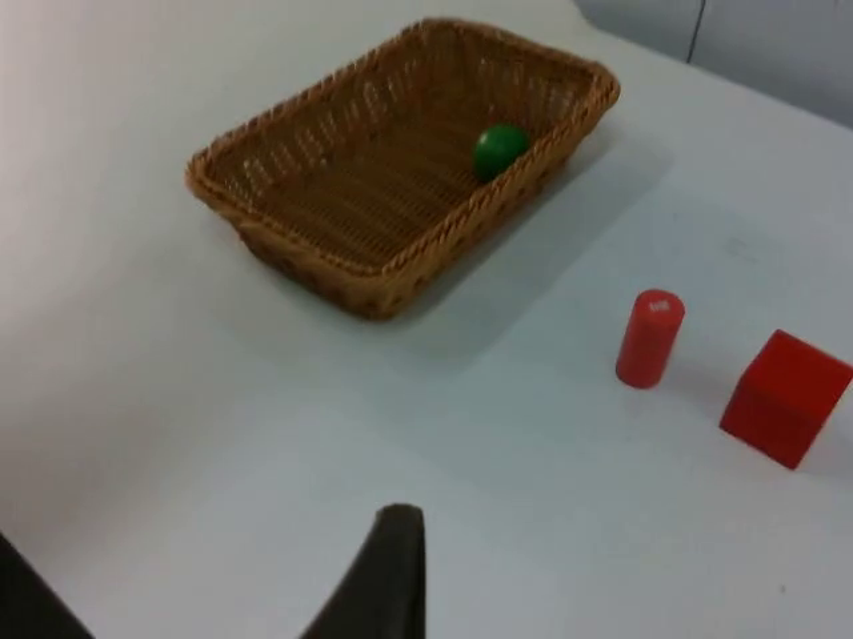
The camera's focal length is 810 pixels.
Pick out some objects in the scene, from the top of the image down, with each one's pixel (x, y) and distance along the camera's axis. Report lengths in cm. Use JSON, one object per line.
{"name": "green ball", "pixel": [499, 147], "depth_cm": 59.4}
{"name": "brown wicker basket", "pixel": [360, 187], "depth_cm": 62.8}
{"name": "red cylinder", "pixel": [656, 318], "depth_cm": 46.7}
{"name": "red cube", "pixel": [781, 402], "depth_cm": 44.4}

